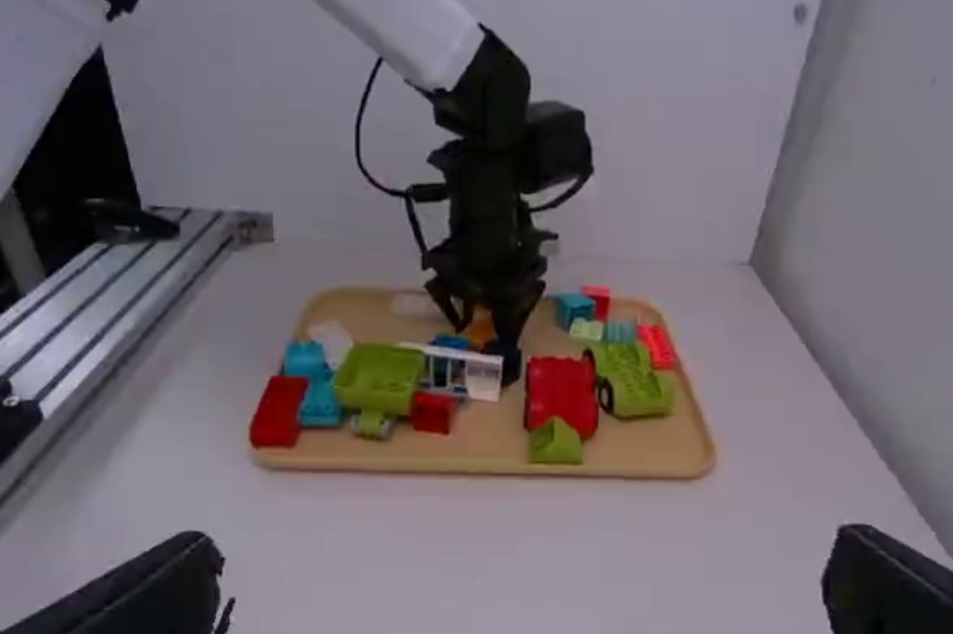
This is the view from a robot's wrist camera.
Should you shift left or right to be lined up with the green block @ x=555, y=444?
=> That's right.
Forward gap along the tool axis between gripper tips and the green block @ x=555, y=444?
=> It's 34 centimeters.
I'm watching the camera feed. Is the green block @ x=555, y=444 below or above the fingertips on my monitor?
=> The green block @ x=555, y=444 appears above the fingertips in the shot.
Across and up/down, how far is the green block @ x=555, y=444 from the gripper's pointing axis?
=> It's 2 centimeters right and 22 centimeters down.
